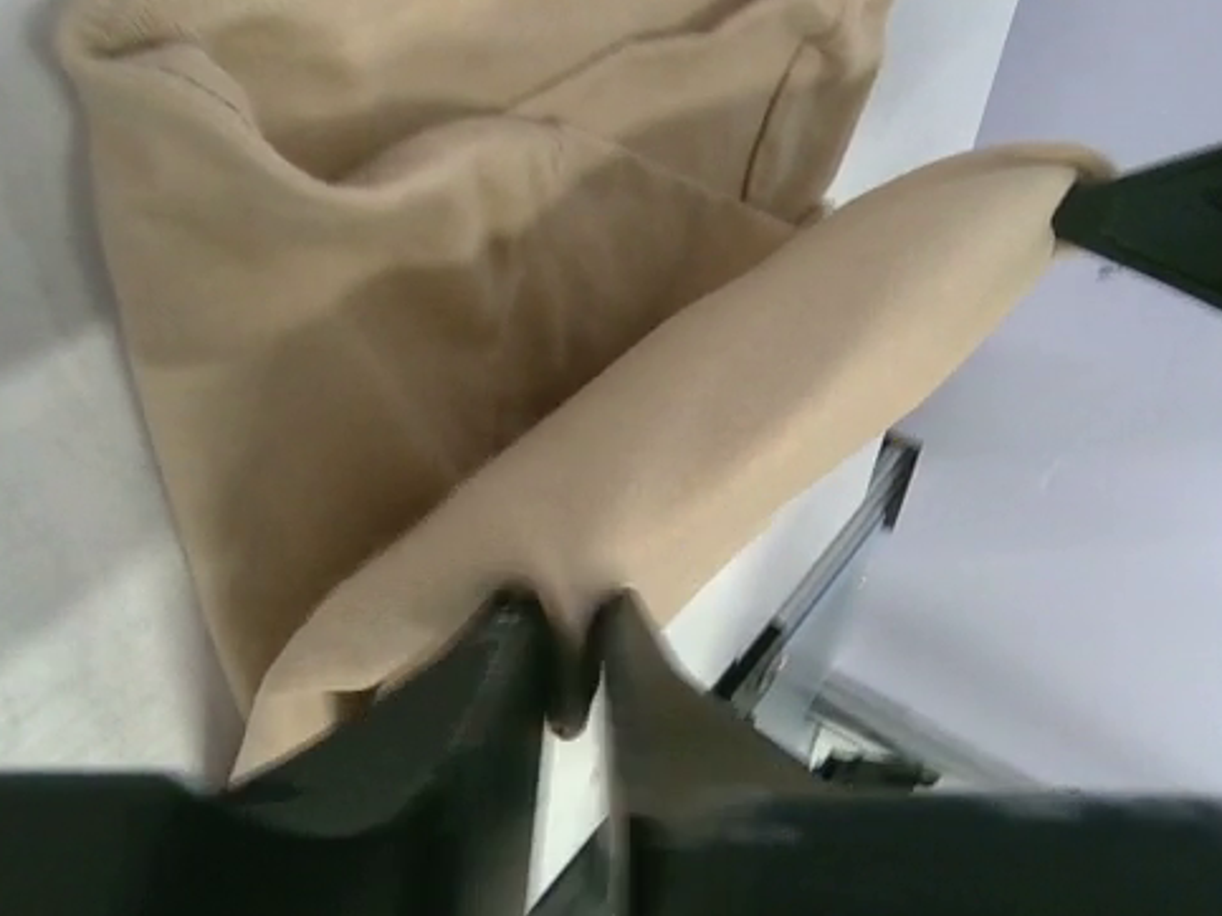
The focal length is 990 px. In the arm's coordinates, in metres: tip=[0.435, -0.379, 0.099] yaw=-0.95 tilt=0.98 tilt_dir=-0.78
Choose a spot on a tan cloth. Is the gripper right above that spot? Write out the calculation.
Tan cloth: pixel (438, 130)
Where the gripper would land: (466, 546)
Offset right in the image ≈ 0.057 m, after correcting for the viewing angle (in raw pixels, the point is left of the landing spot)
Offset up in the image ≈ 0.035 m
Image right, in the arm's axes = (cos(yaw), sin(yaw)) = (cos(-0.95), sin(-0.95)) = (0.582, -0.813)
Image up, in the arm's axes = (-sin(yaw), cos(yaw)) = (0.813, 0.582)
Move = offset right × image right + offset up × image up = 0.057 × (0.582, -0.813) + 0.035 × (0.813, 0.582) = (0.062, -0.026) m
Target = tip + move = (0.435, -0.379) + (0.062, -0.026) = (0.497, -0.405) m
Distance to move = √(0.062² + (-0.026)²) = 0.067 m
Lined up (within 0.02 m)? 0.067 ≥ 0.02, so no
